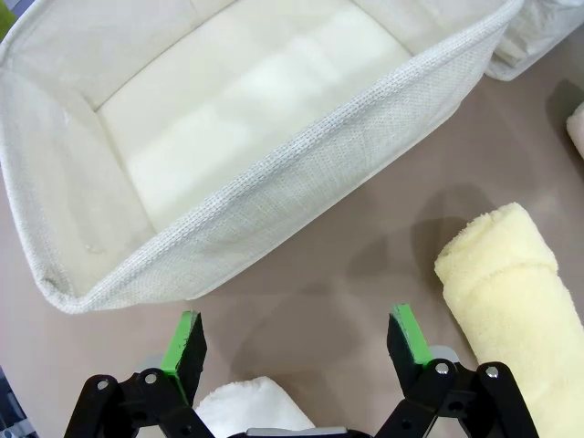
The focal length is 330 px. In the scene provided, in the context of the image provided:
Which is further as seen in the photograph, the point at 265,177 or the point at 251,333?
the point at 251,333

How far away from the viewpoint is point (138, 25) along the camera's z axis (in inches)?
8.76

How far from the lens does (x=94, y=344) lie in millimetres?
255

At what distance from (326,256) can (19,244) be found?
329 millimetres

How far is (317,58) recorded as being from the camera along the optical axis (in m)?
0.254

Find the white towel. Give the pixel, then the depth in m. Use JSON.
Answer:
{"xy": [252, 405], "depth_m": 0.228}

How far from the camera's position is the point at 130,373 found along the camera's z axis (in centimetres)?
24.8

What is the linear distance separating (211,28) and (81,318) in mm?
299

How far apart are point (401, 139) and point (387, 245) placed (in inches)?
3.60

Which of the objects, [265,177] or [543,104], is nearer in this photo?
[265,177]

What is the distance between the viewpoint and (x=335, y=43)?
25.3cm

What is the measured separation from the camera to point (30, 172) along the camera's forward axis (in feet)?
0.477

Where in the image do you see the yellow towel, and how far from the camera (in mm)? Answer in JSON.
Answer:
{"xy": [516, 302], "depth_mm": 153}

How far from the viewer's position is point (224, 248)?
0.151 meters

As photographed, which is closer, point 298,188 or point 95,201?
point 298,188

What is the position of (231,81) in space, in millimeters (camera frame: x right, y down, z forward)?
(-51, -121, 261)

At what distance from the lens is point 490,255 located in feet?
0.521

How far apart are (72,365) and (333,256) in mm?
273

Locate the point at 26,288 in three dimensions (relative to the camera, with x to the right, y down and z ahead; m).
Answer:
(-0.286, 0.070, 0.271)
